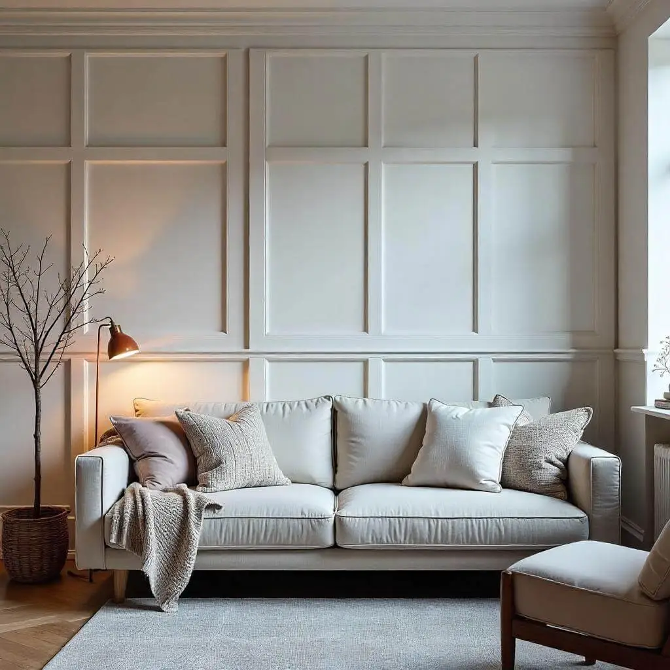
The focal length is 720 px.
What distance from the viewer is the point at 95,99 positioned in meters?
3.96

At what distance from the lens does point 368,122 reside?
3965mm

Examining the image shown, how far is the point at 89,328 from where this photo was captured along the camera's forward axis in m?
3.96

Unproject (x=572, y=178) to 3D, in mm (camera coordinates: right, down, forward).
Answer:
(1312, -863, 3988)

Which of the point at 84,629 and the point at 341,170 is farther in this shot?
the point at 341,170

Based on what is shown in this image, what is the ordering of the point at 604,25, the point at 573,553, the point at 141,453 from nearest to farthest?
the point at 573,553, the point at 141,453, the point at 604,25

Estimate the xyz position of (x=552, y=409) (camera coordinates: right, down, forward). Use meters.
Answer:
(1.21, 0.41, 4.00)

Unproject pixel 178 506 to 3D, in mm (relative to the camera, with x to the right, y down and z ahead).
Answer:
(-658, 718, 3027)

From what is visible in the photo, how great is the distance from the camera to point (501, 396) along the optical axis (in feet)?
12.2

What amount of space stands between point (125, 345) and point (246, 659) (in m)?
1.66

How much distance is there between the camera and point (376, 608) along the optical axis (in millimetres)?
3041

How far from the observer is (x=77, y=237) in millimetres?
3945

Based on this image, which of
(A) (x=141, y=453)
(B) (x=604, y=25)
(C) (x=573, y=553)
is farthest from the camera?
(B) (x=604, y=25)

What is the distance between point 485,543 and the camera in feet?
9.93

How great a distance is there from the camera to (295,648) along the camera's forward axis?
8.68 feet

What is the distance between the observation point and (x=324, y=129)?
13.0 feet

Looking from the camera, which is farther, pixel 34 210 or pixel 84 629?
pixel 34 210

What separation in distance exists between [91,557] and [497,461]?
5.98 ft

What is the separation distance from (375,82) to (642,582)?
289 cm

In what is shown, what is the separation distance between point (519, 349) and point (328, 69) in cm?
187

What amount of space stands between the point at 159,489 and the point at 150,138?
1.95 metres

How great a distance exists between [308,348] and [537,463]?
53.7 inches
